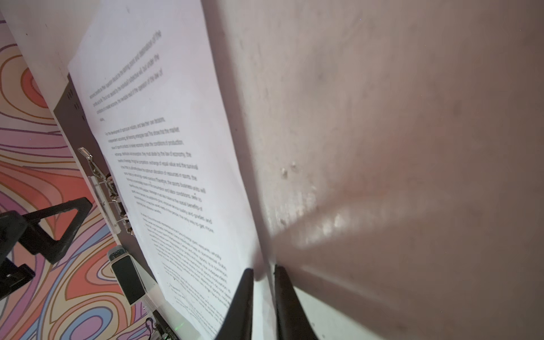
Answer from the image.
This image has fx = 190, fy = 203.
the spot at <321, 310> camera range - 88 millimeters
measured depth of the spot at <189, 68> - 79 millimeters
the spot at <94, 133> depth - 221 millimeters
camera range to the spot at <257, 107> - 68 millimeters
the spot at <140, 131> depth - 129 millimeters
